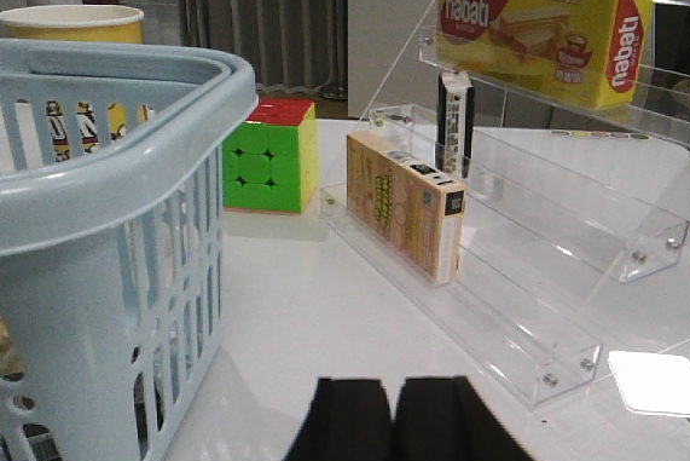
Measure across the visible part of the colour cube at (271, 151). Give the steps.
Actual span ≈ 11.9 cm
Edge pixels: (271, 98), (271, 212)
Span in pixels = 212 − 98 = 114 px
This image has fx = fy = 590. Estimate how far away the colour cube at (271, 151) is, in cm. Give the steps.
Distance from the camera = focal length × actual span / span in pixels = 590 × 11.9 / 114 = 61.6 cm
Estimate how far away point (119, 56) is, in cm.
34.8
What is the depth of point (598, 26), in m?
0.40
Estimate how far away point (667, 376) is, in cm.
39.9
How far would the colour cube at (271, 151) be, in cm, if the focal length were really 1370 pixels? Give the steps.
Distance from the camera = focal length × actual span / span in pixels = 1370 × 11.9 / 114 = 143.0 cm
